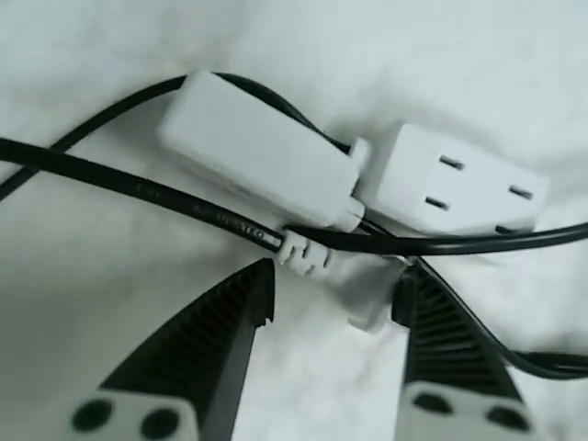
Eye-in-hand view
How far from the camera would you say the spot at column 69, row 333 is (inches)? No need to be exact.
Estimated at 5 in.
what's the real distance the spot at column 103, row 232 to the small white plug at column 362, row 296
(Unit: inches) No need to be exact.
Roughly 3 in in a straight line.
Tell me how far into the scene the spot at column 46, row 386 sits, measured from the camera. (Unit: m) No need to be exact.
Roughly 0.13 m.
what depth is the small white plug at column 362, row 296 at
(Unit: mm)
It's about 135 mm away.
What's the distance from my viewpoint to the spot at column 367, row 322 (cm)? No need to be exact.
13 cm.
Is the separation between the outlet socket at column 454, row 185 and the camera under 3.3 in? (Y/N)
N
